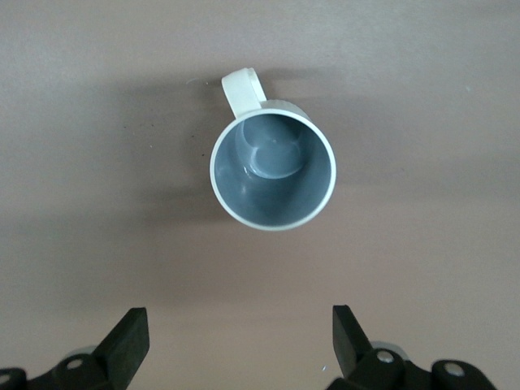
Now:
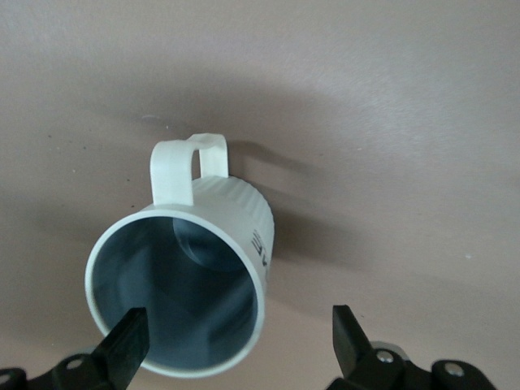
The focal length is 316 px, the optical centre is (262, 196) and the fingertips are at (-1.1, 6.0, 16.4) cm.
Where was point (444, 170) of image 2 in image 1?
[425, 27]
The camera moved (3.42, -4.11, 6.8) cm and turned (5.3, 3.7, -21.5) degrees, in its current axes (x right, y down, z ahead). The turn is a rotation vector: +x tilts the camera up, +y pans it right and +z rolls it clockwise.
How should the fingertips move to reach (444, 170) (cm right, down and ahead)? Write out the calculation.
Match in image 1: (425, 27)
Lens distortion: small
With the camera's turn undone = (425, 27) rotated by (-5.3, -3.7, 21.5) degrees = (437, 129)
Shift in y = 129 − 170 = -41 px
Pixels from centre = 129 − 196 = -67 px
Depth = (focal length × move down − pixels from centre × move ahead) / shift = (316 × (-4.11) − (-67) × 6.8) / (-41) = (-1298.76 − (-455.6)) / (-41) = -843.16 / (-41) = 20.6 cm
Right of the camera = (x − centre x) × depth / focal length = (444 − 262) × 20.6 / 316 = 11.9 cm
Down from the camera = (y − centre y) × depth / focal length = (170 − 196) × 20.6 / 316 = -1.7 cm
From the fingertips = (right, down, depth) − fingertips = (11.9, -1.7, 20.6) − (-1.1, 6.0, 16.4) = (13.0, -7.7, 4.2) cm
Would closing now pinch that exact spot? no
